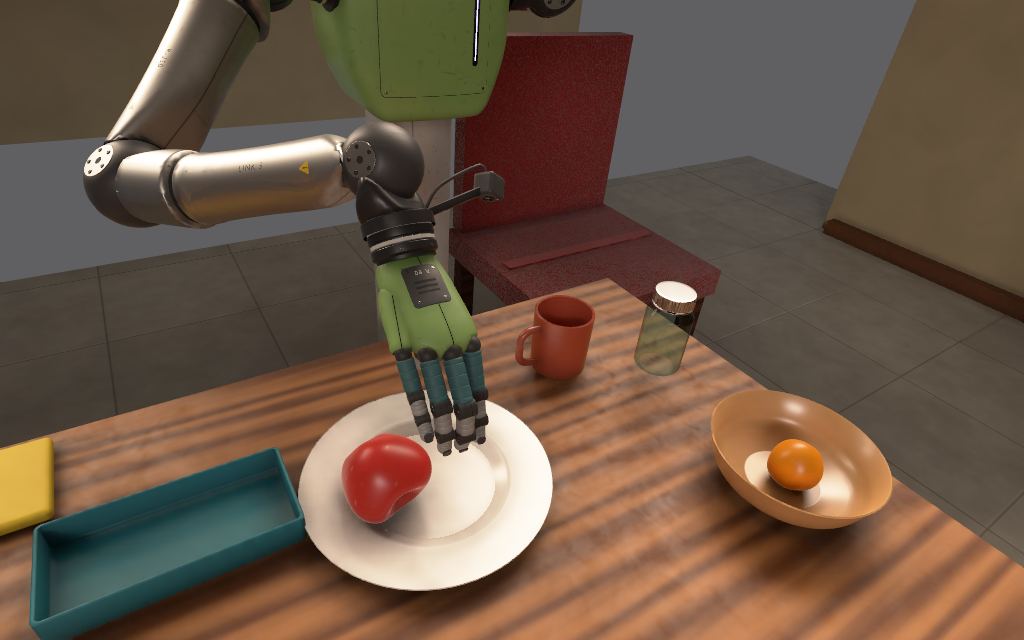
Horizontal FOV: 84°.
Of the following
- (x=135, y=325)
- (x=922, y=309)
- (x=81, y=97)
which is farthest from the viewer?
(x=81, y=97)

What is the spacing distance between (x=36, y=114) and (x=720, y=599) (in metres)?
4.44

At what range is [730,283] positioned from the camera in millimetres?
2725

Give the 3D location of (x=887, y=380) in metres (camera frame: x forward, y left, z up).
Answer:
(2.184, -1.430, -0.230)

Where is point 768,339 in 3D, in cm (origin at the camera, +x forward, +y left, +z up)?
(235.2, -105.2, -8.0)

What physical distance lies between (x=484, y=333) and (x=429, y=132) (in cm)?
35.5

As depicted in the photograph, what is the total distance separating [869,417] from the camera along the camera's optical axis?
2.00 meters

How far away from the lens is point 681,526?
63.9 centimetres

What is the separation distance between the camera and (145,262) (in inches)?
96.42

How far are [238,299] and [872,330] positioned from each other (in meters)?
2.65

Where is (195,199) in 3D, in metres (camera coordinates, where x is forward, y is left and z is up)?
(0.558, 0.308, 0.117)

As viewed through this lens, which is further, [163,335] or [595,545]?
[163,335]

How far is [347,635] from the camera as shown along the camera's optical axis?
51.2 cm

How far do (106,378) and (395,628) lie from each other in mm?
1788

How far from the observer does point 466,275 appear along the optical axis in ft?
5.91

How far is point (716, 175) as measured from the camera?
403.4cm

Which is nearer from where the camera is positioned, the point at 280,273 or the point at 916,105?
the point at 280,273

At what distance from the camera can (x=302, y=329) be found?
7.045ft

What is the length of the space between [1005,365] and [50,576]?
9.954 ft

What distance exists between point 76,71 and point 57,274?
1.87m

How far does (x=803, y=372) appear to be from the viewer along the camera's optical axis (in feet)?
7.16

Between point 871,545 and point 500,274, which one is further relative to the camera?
point 500,274

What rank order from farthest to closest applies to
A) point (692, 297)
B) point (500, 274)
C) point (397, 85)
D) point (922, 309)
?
1. point (922, 309)
2. point (500, 274)
3. point (397, 85)
4. point (692, 297)
